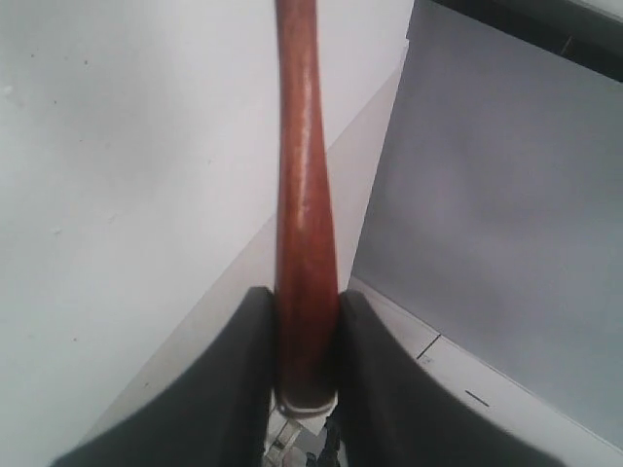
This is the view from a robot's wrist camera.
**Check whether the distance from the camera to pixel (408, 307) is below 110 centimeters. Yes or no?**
no

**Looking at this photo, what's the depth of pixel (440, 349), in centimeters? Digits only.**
173.3

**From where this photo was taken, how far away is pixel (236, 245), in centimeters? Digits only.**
47.2

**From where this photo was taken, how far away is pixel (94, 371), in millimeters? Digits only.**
355

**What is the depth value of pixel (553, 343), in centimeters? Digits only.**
138.7

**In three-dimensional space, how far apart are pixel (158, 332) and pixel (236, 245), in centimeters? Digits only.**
10.7

